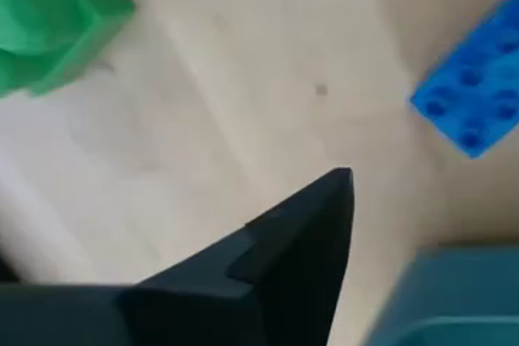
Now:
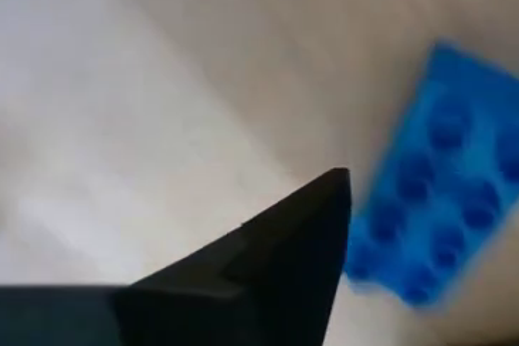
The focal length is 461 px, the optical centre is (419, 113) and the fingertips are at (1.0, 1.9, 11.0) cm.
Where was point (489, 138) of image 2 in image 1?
out of view
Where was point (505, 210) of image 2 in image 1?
out of view
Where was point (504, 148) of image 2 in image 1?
out of view
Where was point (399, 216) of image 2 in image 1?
[482, 68]
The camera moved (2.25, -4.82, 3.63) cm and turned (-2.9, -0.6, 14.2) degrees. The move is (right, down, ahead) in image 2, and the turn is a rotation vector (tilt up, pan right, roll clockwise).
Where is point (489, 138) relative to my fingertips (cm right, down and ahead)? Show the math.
In image 1: out of view, so can't triangulate
Depth ≈ 9.1 cm
Right of the camera = (x - centre x) · depth / focal length = (489 - 419) · 9.1 / 461 = 1.4 cm
Down from the camera = (y - centre y) · depth / focal length = (138 - 113) · 9.1 / 461 = 0.5 cm
From the fingertips = (right, down, depth) - fingertips = (1.4, 0.5, 9.1) - (1.0, 1.9, 11.0) = (0.4, -1.4, -1.9) cm
Would closing now pinch that exact spot? no
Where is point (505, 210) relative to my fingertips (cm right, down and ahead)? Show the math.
In image 1: out of view, so can't triangulate
Depth ≈ 9.9 cm
Right of the camera = (x - centre x) · depth / focal length = (505 - 419) · 9.9 / 461 = 1.8 cm
Down from the camera = (y - centre y) · depth / focal length = (210 - 113) · 9.9 / 461 = 2.1 cm
From the fingertips = (right, down, depth) - fingertips = (1.8, 2.1, 9.9) - (1.0, 1.9, 11.0) = (0.8, 0.2, -1.1) cm
Would closing now pinch that exact spot? yes
